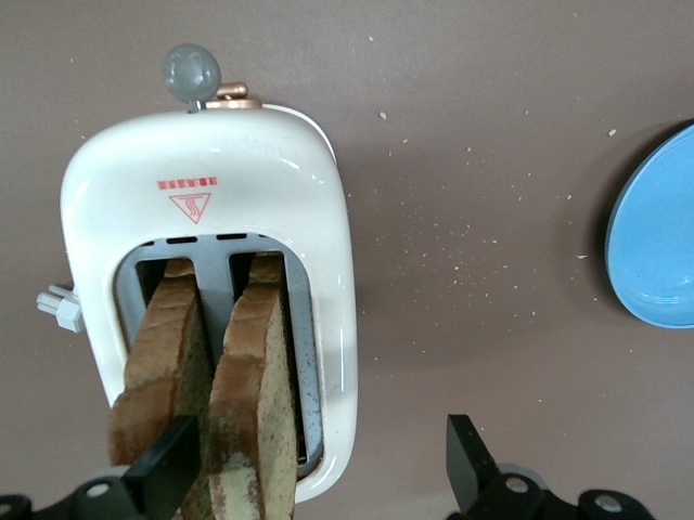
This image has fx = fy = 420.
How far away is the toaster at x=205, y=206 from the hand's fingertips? ~4.0 in
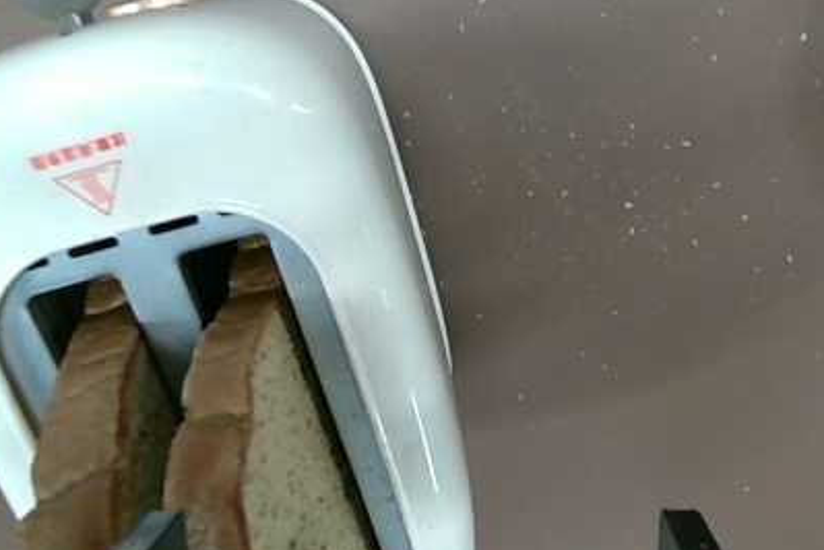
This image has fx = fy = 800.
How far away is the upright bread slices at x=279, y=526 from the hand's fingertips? ~1.6 in
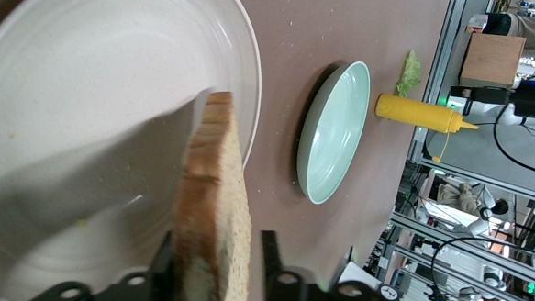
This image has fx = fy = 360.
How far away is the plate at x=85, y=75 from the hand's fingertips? ~4.2 in
